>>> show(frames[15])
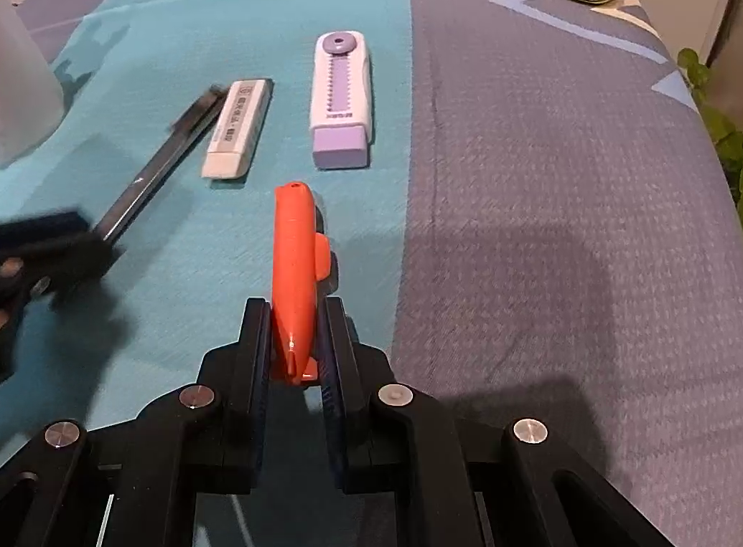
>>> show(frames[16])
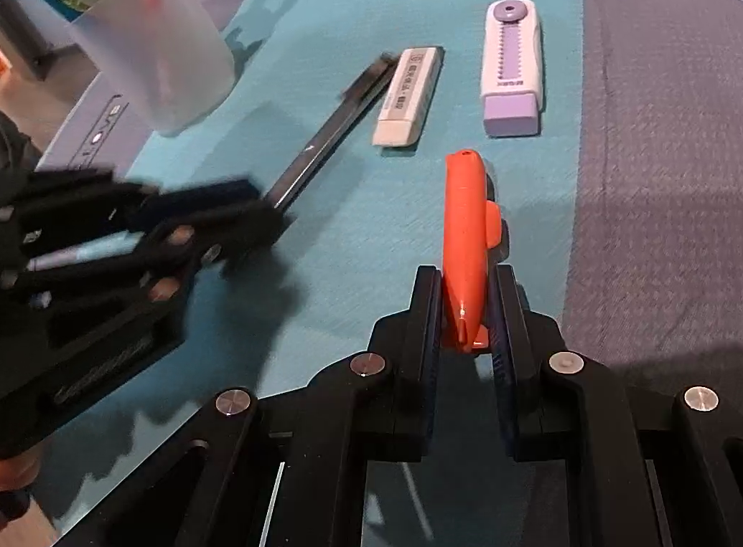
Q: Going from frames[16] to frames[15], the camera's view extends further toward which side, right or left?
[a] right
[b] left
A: a
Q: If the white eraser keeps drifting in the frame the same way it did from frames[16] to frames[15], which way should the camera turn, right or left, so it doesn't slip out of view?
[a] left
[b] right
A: a
